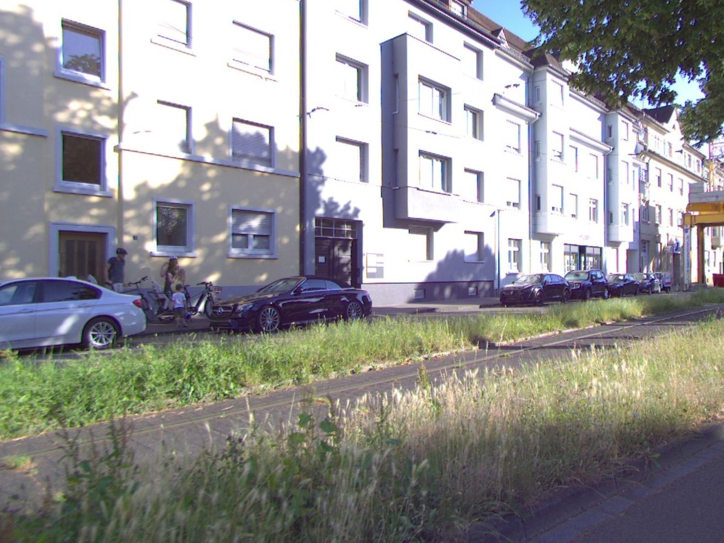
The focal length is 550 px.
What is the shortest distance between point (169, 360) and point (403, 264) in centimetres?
1753

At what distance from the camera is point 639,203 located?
4479cm

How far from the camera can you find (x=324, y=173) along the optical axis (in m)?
20.8

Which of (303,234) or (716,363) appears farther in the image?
(303,234)

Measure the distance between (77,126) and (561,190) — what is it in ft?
88.3

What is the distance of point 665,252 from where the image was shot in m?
49.7

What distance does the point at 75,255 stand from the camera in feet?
50.9

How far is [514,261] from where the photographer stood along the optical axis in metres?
30.8

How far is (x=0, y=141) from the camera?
1409cm

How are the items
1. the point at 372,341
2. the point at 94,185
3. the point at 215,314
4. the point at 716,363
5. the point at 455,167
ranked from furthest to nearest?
the point at 455,167 > the point at 94,185 > the point at 215,314 > the point at 372,341 > the point at 716,363

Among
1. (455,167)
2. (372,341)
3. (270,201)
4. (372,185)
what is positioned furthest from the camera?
(455,167)

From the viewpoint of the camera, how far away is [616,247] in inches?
1636

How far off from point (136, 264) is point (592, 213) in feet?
106

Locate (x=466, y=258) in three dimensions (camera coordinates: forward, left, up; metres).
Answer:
(27.44, -5.34, 0.65)

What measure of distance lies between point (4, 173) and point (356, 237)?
11700 mm

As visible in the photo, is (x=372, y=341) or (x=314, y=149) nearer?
(x=372, y=341)

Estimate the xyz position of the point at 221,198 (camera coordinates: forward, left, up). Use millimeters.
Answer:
(18107, 4470, 2258)

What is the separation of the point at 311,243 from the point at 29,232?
8.67 metres

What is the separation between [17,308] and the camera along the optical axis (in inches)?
412

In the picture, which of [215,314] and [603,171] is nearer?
[215,314]

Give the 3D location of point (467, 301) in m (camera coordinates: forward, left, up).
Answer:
(24.15, -4.78, -1.31)

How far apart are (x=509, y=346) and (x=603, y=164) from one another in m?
33.9

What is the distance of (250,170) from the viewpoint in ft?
61.7
